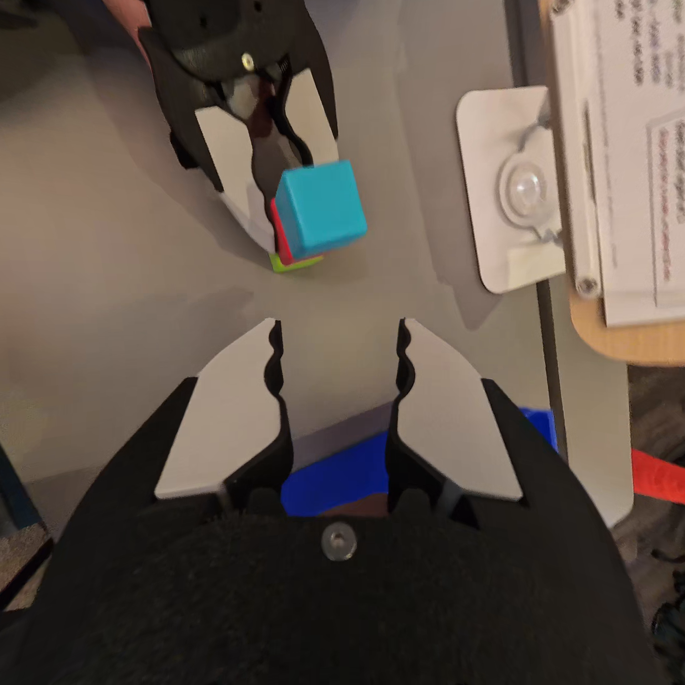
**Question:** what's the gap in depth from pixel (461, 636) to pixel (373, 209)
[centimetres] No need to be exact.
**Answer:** 26 centimetres.

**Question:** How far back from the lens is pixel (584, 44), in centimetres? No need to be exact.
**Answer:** 20 centimetres.

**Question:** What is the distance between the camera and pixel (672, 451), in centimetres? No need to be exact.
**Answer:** 189 centimetres.

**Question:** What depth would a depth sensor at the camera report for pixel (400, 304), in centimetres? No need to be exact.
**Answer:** 33 centimetres.

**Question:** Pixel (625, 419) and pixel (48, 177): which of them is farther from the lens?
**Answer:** Pixel (625, 419).

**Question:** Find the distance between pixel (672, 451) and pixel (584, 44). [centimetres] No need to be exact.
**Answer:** 278 centimetres.

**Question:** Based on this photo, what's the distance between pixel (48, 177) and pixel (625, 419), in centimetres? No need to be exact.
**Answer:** 80 centimetres.

